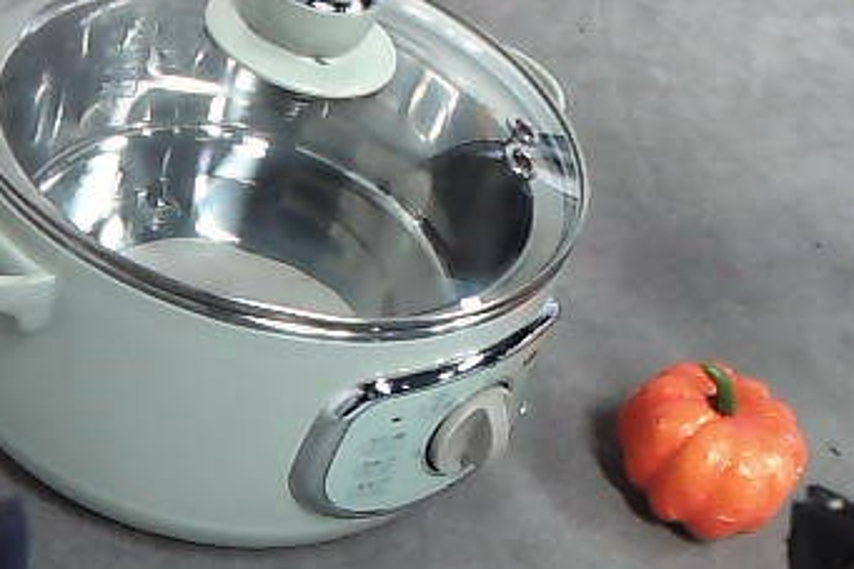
1. To put the pumpkin at the image centre by sliding the object itself, should it move left or right?
Left
2. On which side should I place a label so it sits over the pumpkin, right or left?
Right
3. To hold on to the pot at (171, 374) for as long as possible while panning, which way should the camera go, right or left?
Left
4. Which side of the image has the pot at (171, 374) in it, right or left?
Left
